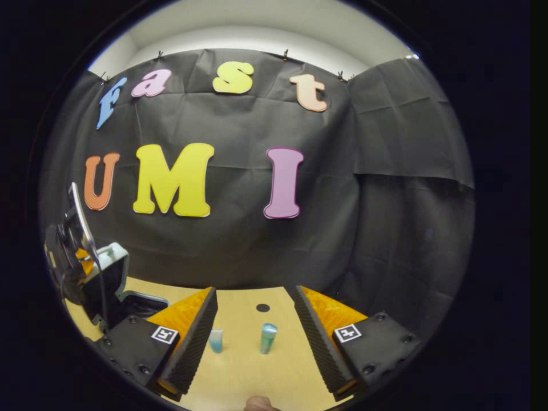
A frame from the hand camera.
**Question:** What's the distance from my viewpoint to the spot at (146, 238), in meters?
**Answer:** 0.634 m, roughly.

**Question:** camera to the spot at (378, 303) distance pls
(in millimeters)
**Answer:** The depth is 749 mm.

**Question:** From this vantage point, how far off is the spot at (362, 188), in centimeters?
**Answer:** Estimated at 93.2 cm.

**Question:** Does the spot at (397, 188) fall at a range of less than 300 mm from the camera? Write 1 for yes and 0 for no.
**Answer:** 0

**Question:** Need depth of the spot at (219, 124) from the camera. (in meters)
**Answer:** It's 0.673 m away.

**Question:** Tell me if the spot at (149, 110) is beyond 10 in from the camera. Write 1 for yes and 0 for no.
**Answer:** 1

